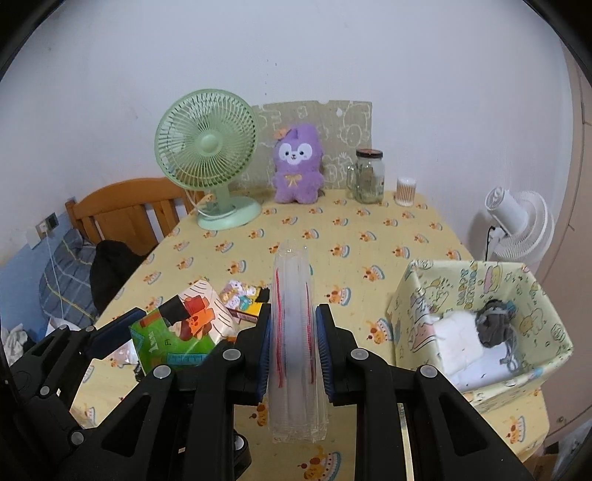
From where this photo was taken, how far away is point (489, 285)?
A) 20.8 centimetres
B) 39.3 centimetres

A

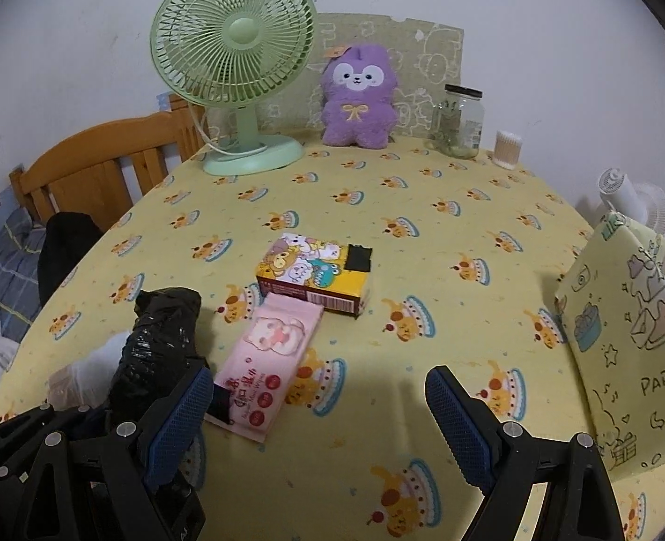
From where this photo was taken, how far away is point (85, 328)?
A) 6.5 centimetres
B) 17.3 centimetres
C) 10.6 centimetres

B

